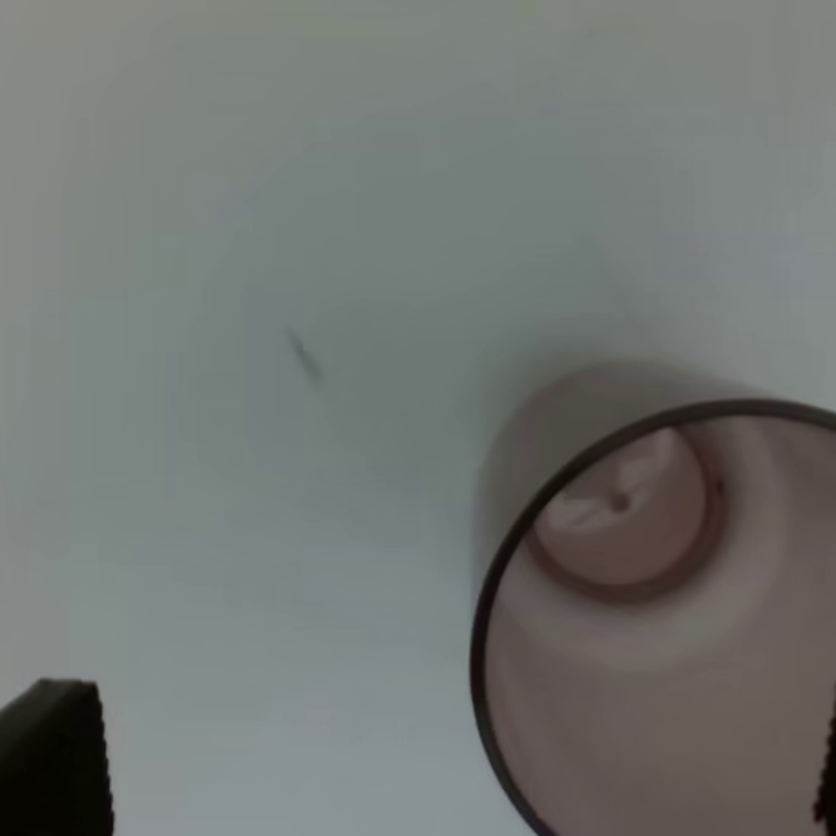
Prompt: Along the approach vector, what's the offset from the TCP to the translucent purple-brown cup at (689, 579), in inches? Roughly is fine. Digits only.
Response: 4

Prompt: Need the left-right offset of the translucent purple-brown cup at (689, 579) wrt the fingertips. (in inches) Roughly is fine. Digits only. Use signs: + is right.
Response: 2

